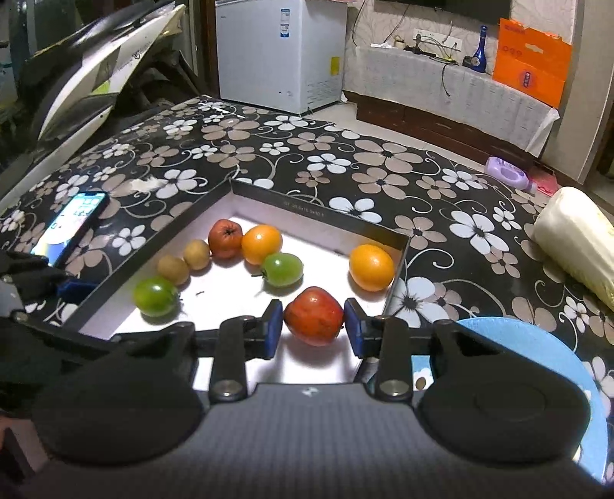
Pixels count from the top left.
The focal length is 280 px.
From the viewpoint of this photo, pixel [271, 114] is 20.4 inches away.
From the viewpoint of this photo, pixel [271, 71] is 65.2 inches away.
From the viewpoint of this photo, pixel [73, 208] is 10.8 inches away.
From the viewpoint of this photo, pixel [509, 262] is 9.7 inches away.
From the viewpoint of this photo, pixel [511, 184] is 47.7 inches away.
